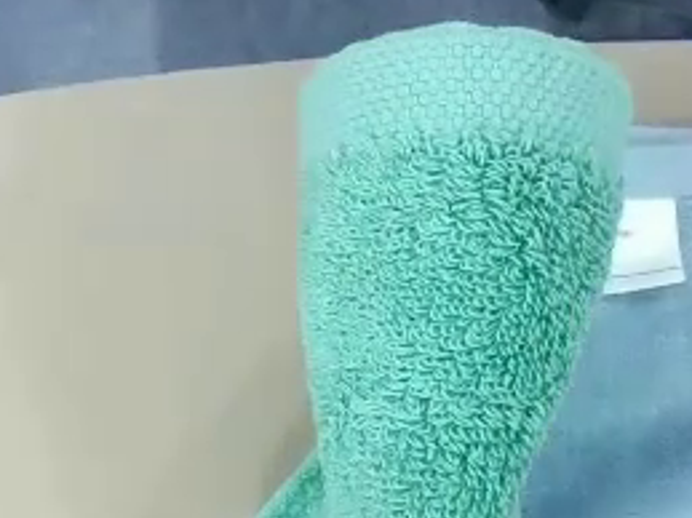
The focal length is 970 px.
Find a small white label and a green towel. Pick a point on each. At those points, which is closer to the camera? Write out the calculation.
Small white label: pixel (645, 246), depth ≈ 32.5 cm
Green towel: pixel (463, 145), depth ≈ 14.8 cm
Comparison: 14.8 < 32.5
Answer: green towel
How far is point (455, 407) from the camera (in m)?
0.134
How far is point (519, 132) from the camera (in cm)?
14.9
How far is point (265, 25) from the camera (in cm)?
121.9
